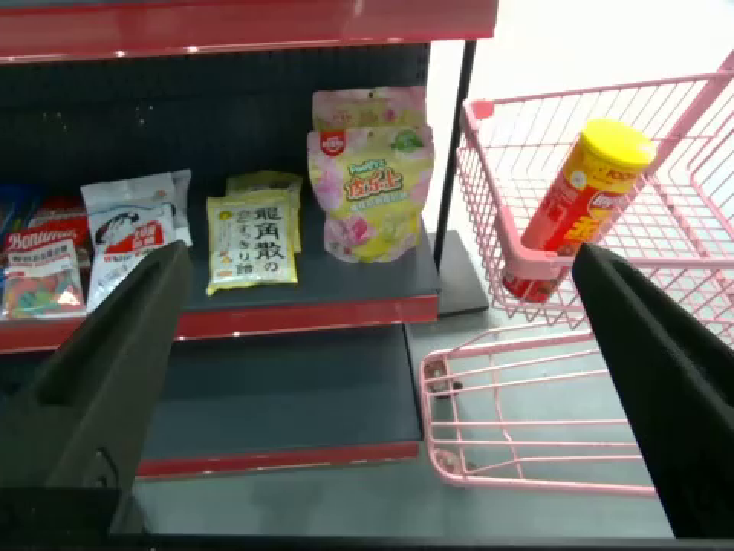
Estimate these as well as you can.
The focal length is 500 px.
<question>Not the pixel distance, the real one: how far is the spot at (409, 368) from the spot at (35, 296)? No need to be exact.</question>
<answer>706mm</answer>
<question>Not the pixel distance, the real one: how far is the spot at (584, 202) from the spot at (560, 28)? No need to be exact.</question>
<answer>2446mm</answer>
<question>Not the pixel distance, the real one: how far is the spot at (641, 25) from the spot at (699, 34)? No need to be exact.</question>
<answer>261mm</answer>
